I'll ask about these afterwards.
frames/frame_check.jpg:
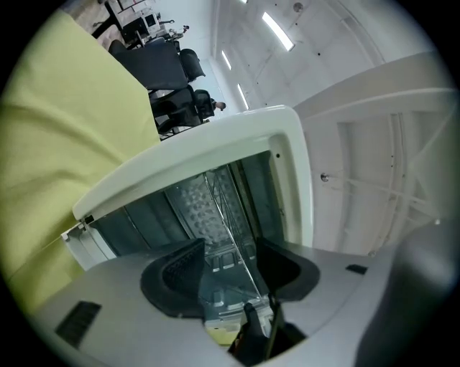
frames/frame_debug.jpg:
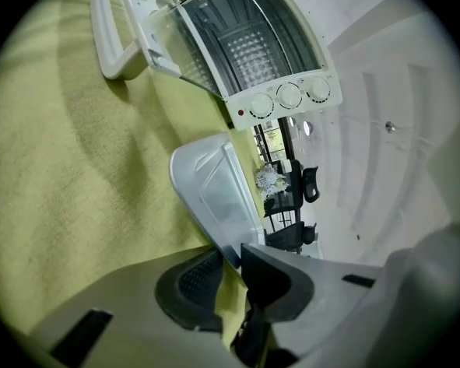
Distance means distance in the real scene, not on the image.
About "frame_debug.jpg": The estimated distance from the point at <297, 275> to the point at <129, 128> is 151 mm.
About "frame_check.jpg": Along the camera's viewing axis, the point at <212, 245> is 371 mm out.
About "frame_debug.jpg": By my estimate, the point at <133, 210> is 69 mm from the camera.
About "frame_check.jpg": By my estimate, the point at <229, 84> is 3706 mm from the camera.
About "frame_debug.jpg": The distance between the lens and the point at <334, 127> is 3004 mm.
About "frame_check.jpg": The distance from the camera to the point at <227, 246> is 379 mm.
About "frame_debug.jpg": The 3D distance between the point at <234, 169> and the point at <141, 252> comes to 179 mm.
